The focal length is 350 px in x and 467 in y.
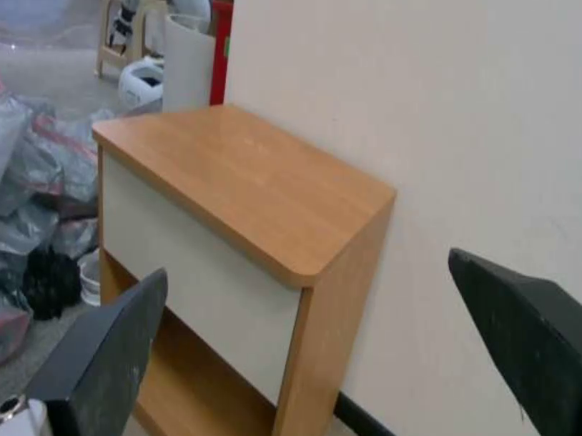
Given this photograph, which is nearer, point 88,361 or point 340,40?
point 88,361

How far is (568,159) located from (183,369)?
724 millimetres

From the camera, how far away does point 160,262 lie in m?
0.500

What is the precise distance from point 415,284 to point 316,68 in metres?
0.343

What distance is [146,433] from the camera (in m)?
0.693

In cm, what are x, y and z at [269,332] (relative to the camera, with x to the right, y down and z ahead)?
(-2.5, 10.4, 41.5)

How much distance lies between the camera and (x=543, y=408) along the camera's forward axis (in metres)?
0.085

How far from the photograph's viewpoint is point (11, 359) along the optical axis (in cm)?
67.7

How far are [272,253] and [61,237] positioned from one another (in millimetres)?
714

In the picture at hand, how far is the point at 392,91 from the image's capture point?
582 millimetres

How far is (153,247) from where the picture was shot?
0.499 meters

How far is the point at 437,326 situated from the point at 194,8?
132.4cm

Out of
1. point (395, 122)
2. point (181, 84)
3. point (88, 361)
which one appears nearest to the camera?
point (88, 361)

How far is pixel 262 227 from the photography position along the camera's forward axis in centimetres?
40.7

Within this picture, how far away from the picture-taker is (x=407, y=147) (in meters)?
0.587

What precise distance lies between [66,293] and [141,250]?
1.362 feet

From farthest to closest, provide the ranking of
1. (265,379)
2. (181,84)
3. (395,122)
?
(181,84) → (395,122) → (265,379)

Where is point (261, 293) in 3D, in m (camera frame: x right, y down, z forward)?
(-0.035, 0.067, 0.406)

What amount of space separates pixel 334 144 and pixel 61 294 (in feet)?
2.177

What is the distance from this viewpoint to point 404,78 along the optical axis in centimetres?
57.0

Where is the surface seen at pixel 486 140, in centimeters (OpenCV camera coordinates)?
(29.1, -8.6, 52.7)

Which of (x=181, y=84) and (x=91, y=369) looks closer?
(x=91, y=369)

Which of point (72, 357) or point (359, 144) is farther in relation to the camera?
point (359, 144)
